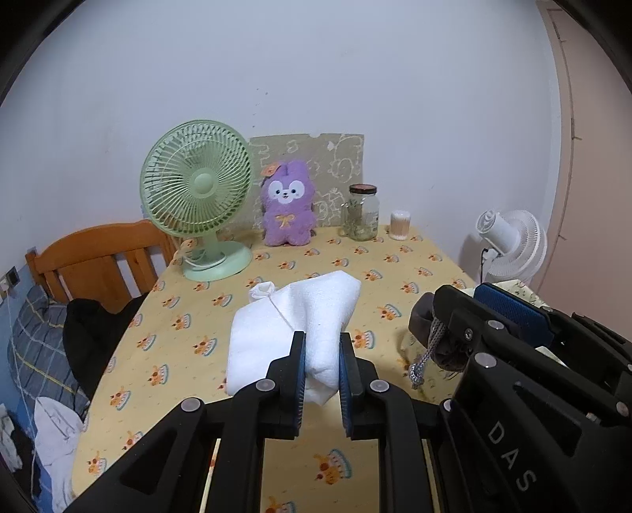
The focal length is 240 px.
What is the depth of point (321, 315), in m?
0.113
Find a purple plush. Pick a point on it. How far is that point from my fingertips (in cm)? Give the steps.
Where the fingertips would meet: pixel (318, 339), depth: about 13.1 cm
Purple plush: pixel (288, 191), depth: about 57.6 cm
Forward = object depth - fingertip depth = 57.6 - 13.1 = 44.5 cm
Right of the fingertips: about -7.5 cm
Down from the fingertips: about -24.4 cm
Total distance = sqrt(forward^2 + right^2 + down^2) = sqrt(44.5^2 + (-7.5)^2 + (-24.4)^2) = 51.3 cm
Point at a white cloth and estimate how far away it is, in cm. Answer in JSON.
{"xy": [316, 307], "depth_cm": 11.7}
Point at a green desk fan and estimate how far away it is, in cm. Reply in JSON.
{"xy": [196, 171], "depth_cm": 34.1}
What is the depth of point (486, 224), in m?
0.644
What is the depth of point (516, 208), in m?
0.775
